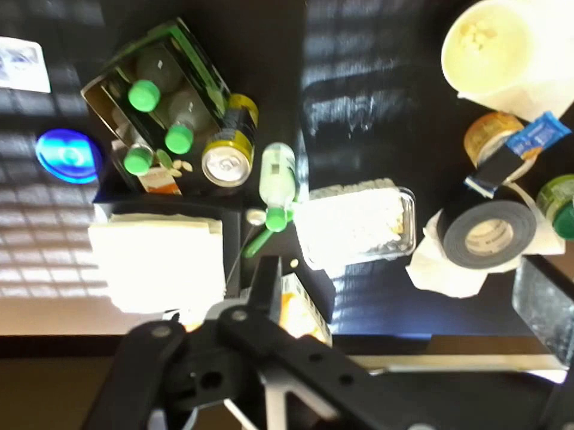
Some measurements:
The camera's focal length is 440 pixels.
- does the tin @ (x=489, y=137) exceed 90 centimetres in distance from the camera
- Nope
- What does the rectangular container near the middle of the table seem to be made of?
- It seems to be made of clear plastic.
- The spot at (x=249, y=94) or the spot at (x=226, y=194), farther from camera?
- The spot at (x=226, y=194)
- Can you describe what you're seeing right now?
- I'm looking down at a cluttered dark table holding a box of green-capped bottles, a yellow and black can, a clear container, a roll of black tape, a pale bowl and other small items, with part of my gripper at the bottom.
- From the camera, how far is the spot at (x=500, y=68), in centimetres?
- 54.9 centimetres
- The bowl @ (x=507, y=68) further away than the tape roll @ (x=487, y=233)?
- Nope
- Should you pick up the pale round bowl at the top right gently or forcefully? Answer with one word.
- Gently
